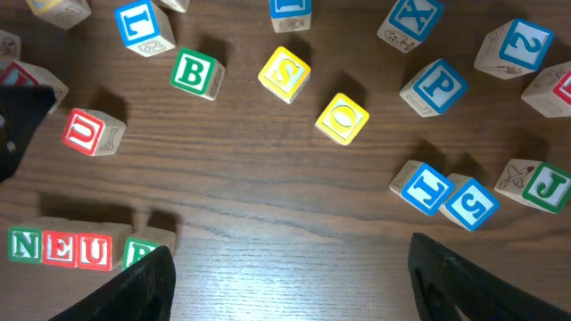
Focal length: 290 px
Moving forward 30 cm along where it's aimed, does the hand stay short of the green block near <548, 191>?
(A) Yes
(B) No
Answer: B
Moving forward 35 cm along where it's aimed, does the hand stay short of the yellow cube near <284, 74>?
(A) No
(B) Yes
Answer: A
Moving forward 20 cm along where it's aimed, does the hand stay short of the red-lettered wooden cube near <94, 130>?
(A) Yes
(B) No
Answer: B
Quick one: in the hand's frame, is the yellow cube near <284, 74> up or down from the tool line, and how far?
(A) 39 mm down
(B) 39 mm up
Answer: B
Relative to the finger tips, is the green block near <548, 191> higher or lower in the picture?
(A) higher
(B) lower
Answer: A
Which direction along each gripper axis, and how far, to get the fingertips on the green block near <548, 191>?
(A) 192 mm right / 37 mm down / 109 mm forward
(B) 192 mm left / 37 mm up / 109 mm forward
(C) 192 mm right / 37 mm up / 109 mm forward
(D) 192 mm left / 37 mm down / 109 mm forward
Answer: A
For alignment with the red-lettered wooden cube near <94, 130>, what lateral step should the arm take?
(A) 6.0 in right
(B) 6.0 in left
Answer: B
